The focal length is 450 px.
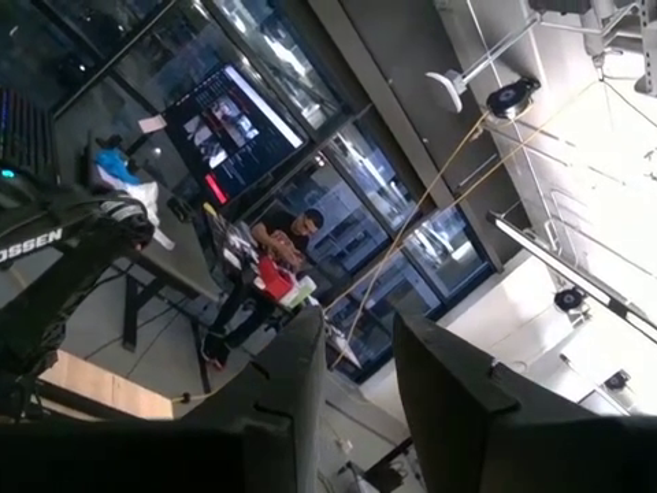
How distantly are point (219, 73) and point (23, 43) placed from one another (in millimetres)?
2471

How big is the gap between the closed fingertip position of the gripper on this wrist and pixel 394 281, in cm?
455.6

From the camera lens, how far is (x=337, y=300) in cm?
419.0

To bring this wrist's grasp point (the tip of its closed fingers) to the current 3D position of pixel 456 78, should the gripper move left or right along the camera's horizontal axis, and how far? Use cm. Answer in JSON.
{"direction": "right", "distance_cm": 68.0}

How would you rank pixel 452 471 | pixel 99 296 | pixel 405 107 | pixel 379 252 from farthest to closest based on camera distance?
pixel 379 252 → pixel 405 107 → pixel 99 296 → pixel 452 471

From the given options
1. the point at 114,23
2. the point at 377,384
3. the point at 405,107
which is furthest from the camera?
the point at 377,384

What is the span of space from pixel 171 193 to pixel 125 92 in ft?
6.856

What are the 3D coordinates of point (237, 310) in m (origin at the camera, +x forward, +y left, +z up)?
(3.222, 0.661, -0.463)

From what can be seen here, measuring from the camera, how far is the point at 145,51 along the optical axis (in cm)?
321.8

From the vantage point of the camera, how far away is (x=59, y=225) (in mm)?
466

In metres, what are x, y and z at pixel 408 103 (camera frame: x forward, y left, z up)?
(3.669, -0.662, 1.182)

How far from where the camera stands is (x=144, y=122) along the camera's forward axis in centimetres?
149.9

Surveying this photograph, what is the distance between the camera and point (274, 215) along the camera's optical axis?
3.703m

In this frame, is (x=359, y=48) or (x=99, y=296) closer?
(x=99, y=296)

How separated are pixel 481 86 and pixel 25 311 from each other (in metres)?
3.756

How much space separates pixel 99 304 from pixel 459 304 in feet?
11.659

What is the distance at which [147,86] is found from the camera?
10.839 feet

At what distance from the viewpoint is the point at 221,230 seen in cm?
268.3

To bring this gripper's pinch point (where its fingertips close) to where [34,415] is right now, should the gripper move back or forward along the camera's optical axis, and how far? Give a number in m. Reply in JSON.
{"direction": "forward", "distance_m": 0.594}

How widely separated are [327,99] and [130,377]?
2517mm

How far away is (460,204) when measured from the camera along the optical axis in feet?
14.068

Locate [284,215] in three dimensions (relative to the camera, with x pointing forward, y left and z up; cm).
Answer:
(369.5, 37.0, 25.6)

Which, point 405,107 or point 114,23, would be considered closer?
point 114,23

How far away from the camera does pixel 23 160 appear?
3.502ft

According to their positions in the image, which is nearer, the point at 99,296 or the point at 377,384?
the point at 99,296

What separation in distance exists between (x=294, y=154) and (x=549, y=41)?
2360 mm

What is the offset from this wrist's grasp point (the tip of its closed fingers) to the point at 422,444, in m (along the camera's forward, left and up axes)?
(-0.024, -0.009, -0.020)
